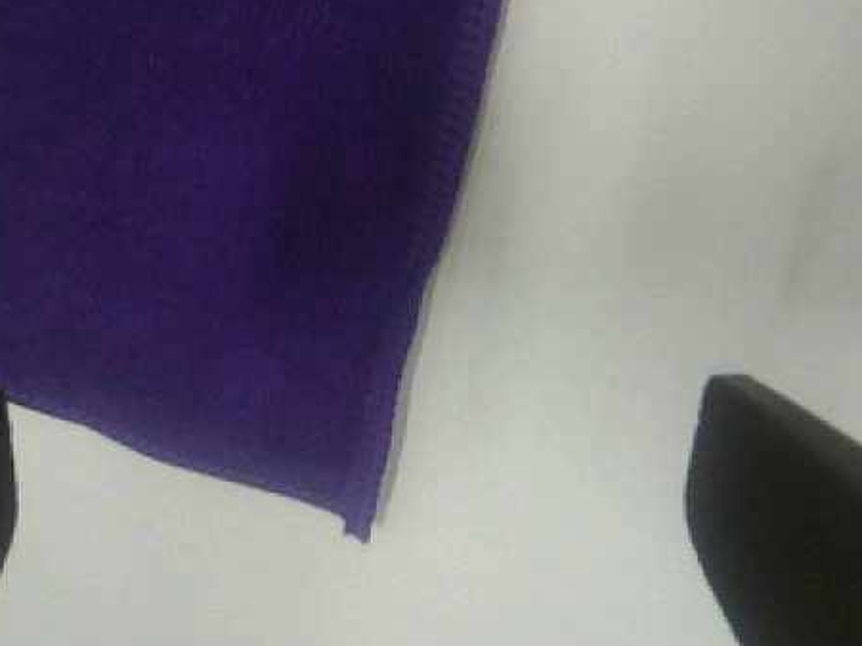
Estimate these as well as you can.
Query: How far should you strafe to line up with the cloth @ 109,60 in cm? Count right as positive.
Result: -4.2
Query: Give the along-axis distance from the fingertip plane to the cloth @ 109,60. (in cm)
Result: 7.1
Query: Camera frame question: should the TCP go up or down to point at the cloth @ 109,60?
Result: up
